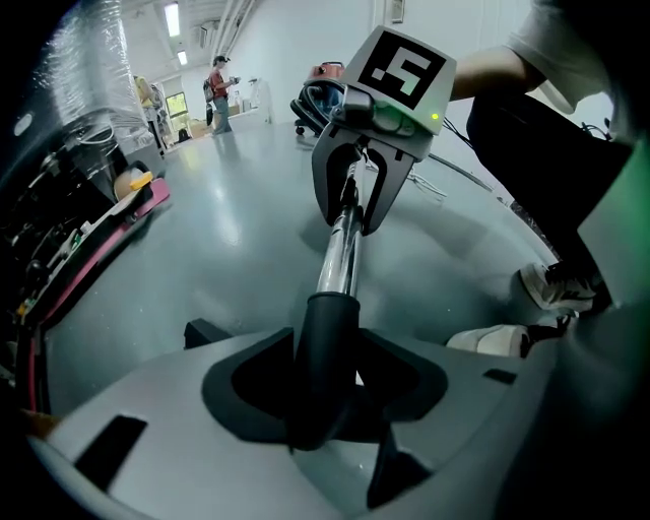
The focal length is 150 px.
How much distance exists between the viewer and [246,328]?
154 millimetres

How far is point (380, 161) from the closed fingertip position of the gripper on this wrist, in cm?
16.9

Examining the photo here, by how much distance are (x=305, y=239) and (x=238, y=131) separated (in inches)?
63.09

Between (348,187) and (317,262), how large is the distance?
11.2cm

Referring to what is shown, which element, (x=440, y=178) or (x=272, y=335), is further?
(x=440, y=178)

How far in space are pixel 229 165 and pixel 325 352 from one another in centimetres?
65.8

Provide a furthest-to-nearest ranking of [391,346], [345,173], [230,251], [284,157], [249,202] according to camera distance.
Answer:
1. [284,157]
2. [249,202]
3. [230,251]
4. [345,173]
5. [391,346]

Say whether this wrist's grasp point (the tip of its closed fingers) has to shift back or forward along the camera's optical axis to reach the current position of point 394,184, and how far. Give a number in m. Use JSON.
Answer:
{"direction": "forward", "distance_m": 0.030}

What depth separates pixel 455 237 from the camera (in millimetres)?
279

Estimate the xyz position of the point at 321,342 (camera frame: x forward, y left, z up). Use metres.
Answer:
(0.085, 0.002, -0.052)

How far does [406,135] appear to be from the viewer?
109mm

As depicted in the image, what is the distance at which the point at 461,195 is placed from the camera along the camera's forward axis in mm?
427

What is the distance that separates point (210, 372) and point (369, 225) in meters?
0.176

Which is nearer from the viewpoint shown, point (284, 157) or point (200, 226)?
point (200, 226)

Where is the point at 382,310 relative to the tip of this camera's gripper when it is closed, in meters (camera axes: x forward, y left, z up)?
(0.068, -0.064, -0.013)

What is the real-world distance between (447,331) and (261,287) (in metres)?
0.254

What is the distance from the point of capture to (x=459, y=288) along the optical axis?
0.200m

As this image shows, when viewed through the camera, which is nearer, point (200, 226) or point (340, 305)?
point (340, 305)

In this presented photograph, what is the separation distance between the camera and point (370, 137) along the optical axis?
0.127 meters

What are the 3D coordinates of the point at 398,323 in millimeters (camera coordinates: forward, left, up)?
(168, -91, -81)

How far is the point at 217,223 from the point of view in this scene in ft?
0.855

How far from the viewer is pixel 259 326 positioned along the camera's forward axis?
158 millimetres

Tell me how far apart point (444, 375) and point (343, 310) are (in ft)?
0.219

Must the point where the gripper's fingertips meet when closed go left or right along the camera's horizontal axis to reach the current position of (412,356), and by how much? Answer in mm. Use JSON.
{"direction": "right", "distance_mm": 28}

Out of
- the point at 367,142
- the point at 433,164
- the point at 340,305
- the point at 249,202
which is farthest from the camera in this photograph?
the point at 433,164

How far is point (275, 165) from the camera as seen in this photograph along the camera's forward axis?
44.7 cm

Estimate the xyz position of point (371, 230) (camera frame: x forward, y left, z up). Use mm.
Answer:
(172, -54, 32)
